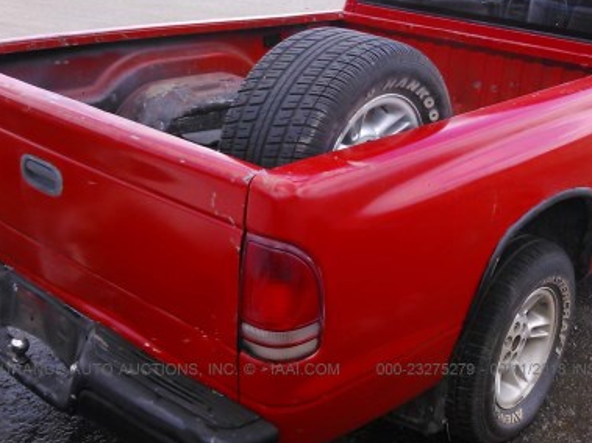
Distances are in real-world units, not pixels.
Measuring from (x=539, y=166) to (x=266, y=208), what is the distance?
1105 millimetres

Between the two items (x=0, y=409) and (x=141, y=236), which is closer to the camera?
(x=141, y=236)

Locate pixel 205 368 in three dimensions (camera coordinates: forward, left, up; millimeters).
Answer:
(2171, 236, -388)

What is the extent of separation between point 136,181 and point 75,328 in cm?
54

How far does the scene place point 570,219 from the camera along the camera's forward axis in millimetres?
3069

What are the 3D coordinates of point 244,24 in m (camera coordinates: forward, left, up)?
(4.17, 0.27, 1.03)

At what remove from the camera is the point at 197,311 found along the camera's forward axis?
83.6 inches

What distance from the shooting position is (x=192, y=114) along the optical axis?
11.7ft

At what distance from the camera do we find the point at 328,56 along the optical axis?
99.2 inches

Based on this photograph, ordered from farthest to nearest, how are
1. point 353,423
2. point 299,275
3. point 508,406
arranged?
point 508,406
point 353,423
point 299,275

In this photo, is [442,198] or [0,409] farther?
[0,409]

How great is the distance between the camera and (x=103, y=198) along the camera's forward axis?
227 centimetres

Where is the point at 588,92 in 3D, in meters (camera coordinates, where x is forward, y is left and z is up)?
(2.79, -1.05, 0.46)

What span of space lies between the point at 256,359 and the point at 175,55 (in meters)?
2.26

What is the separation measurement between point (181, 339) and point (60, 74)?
1.76 metres

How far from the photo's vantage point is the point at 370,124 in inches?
105

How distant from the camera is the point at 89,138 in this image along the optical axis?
224 cm

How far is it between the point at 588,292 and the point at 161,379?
9.03 feet

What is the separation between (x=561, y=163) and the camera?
2.67 meters

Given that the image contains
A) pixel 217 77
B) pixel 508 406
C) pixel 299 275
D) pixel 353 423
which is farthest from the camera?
pixel 217 77

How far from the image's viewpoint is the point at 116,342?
7.70 ft

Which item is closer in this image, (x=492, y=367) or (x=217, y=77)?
(x=492, y=367)

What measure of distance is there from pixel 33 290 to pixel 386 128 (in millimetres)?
1245
